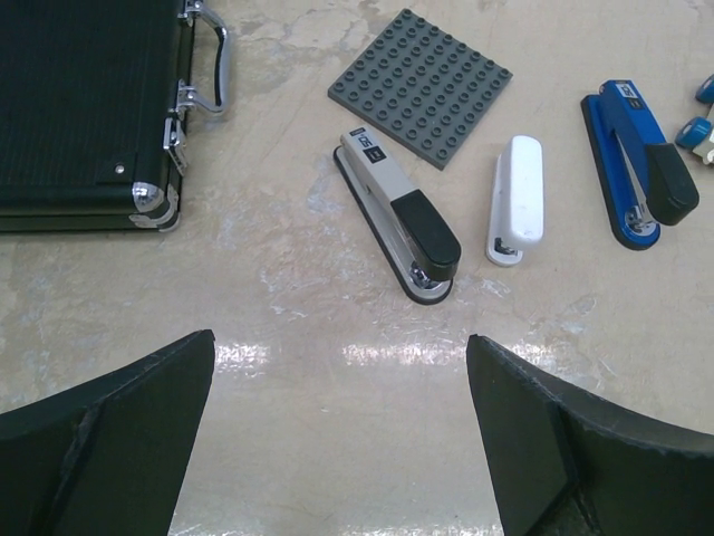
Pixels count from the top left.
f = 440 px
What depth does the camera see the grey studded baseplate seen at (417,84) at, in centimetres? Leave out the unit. 40.3
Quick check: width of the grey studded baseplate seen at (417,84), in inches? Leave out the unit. 4.9
